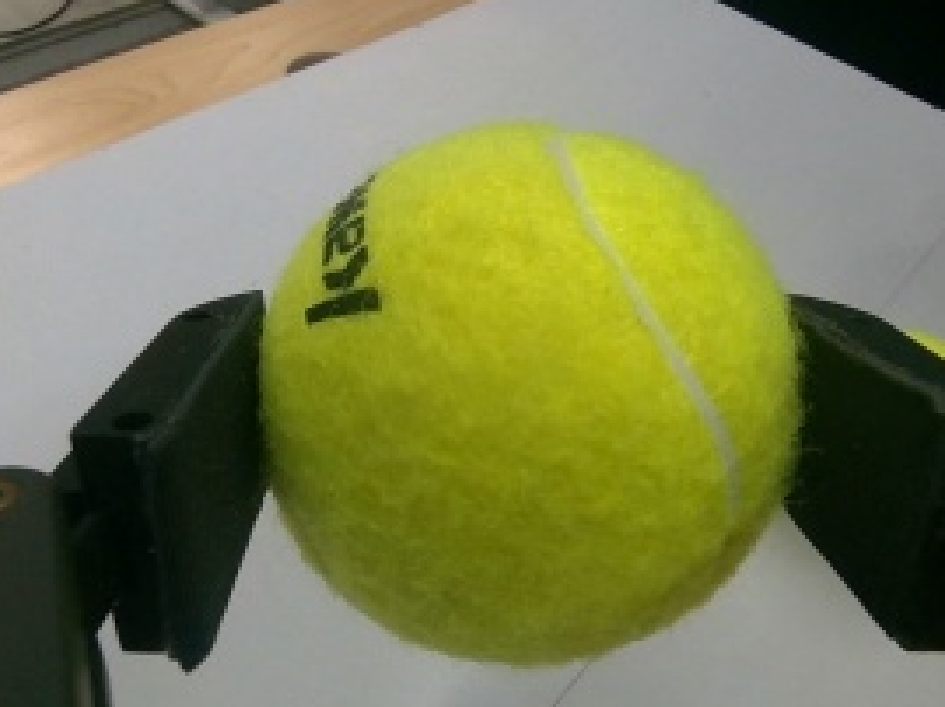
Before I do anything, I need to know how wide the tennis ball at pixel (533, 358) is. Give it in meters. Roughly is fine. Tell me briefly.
The tennis ball at pixel (533, 358) is approximately 0.06 m in width.
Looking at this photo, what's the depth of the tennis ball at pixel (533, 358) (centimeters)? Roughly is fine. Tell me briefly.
Measured from the camera, the tennis ball at pixel (533, 358) is 8 cm away.
